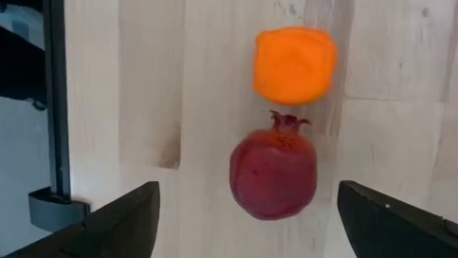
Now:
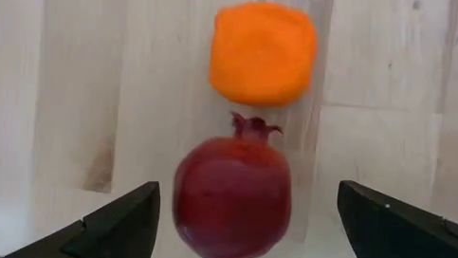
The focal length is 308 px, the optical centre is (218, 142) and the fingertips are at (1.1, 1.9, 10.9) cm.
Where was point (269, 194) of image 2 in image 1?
[300, 173]
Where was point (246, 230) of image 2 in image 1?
[282, 197]
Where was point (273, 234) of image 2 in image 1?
[303, 200]
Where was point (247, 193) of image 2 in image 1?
[283, 172]
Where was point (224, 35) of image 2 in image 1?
[264, 53]
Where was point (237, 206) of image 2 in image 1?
[276, 181]
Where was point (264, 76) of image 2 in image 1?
[295, 84]
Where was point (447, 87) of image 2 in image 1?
[449, 81]
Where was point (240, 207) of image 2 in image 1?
[278, 182]
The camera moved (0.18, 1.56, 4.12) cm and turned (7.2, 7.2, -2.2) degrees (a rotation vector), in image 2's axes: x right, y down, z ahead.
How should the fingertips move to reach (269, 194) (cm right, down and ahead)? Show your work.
Same point in image 1: (300, 173)
Lens distortion: small
Corrected for the turn = (300, 173) rotated by (-7.2, -7.2, 2.2) degrees = (259, 214)
Parallax in y = 214 - 194 = 20 px
Pixels from centre = 214 - 142 = 72 px
Depth = (focal length · move down - pixels from centre · move ahead) / parallax = (308 · 1.56 - 72 · 4.12) / 20 = (480.48 - 296.64) / 20 = 183.84 / 20 = 9.2 cm
Right of the camera = (x - centre x) · depth / focal length = (269 - 218) · 9.2 / 308 = 1.5 cm
Down from the camera = (y - centre y) · depth / focal length = (194 - 142) · 9.2 / 308 = 1.6 cm
From the fingertips = (right, down, depth) - fingertips = (1.5, 1.6, 9.2) - (1.1, 1.9, 10.9) = (0.4, -0.3, -1.7) cm
Is that point where the fingertips would close? yes
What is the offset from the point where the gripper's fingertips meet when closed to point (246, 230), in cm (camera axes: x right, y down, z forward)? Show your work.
Same point in image 1: (282, 197)
Lens distortion: small
Corrected for the turn = (282, 197) rotated by (-7.2, -7.2, 2.2) degrees = (241, 238)
Parallax in y = 238 - 230 = 8 px, too small to triangulate
Depth ≈ 9.9 cm
Right of the camera = (x - centre x) · depth / focal length = (246 - 218) · 9.9 / 308 = 0.9 cm
Down from the camera = (y - centre y) · depth / focal length = (230 - 142) · 9.9 / 308 = 2.8 cm
From the fingertips = (right, down, depth) - fingertips = (0.9, 2.8, 9.9) - (1.1, 1.9, 10.9) = (-0.2, 0.9, -1.0) cm
Is that point where the fingertips would close? yes
